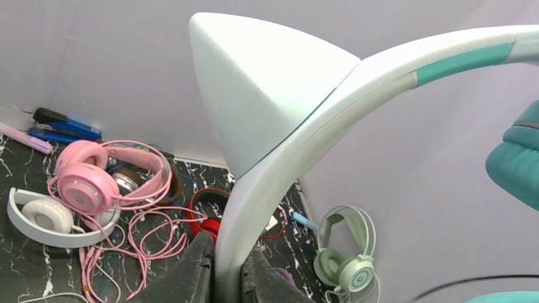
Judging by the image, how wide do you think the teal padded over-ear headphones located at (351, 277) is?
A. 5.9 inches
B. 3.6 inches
A
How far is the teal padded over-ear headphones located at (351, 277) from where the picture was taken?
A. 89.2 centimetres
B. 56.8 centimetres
A
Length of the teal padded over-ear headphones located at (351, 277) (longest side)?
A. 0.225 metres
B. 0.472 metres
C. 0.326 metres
A
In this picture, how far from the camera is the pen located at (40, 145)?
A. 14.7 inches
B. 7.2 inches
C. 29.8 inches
C
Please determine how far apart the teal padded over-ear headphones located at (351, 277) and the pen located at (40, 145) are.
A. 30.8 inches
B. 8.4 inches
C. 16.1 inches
A
